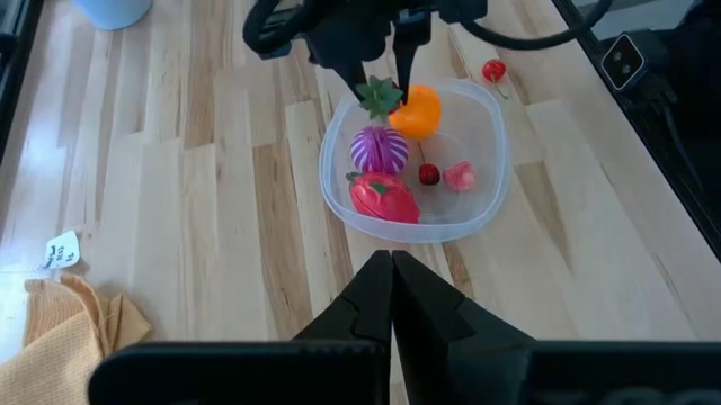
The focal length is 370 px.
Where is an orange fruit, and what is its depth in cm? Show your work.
Position in the image: (414, 118)
Edges: (403, 135), (434, 92)
Apparent size = √((434 − 403)² + (135 − 92)²) = 53 px
Actual size ≈ 5.3 cm
Depth = focal length × actual size / apparent size = 370 × 5.3 / 53 = 37.0 cm
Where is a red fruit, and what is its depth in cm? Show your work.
Position in the image: (381, 197)
Edges: (350, 192), (413, 200)
Apparent size = √((413 − 350)² + (200 − 192)²) = 64 px
Actual size ≈ 6.0 cm
Depth = focal length × actual size / apparent size = 370 × 6.0 / 64 = 34.7 cm
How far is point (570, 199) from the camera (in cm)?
35.1
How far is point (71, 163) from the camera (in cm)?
43.5
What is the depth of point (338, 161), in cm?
39.8
